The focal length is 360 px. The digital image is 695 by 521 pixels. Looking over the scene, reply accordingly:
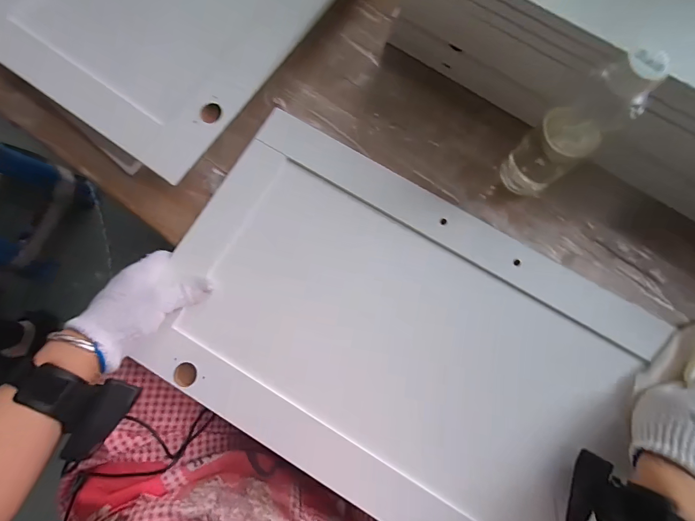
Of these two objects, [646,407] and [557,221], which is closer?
[646,407]

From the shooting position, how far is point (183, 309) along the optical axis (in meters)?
0.406

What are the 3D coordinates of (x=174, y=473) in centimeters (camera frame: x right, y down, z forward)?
(-20.2, 24.8, 41.8)

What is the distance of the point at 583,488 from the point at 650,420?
0.293 ft

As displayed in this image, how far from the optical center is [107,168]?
0.438 metres

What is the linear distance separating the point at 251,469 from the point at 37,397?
0.241 meters

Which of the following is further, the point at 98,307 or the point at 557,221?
the point at 557,221

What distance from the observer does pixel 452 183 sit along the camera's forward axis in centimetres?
44.8

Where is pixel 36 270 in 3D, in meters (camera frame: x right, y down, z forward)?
(-0.969, 0.033, 1.117)

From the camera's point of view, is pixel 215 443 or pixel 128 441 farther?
pixel 215 443

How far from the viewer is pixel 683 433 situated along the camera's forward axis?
313mm

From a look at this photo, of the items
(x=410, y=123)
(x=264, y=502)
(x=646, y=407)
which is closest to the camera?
(x=646, y=407)

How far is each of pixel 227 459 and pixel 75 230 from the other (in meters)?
1.110

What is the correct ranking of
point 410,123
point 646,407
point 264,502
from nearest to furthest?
point 646,407, point 264,502, point 410,123

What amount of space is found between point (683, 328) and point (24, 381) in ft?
2.133

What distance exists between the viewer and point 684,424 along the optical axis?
31.7 cm

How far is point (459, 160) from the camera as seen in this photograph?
0.455 meters

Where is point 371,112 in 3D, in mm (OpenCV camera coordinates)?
(32, -192, 465)

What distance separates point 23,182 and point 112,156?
39.27 inches

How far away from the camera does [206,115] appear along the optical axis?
0.406 meters

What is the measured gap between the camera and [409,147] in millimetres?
450

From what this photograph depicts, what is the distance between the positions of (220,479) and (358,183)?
1.276 ft

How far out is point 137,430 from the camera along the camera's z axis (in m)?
0.422
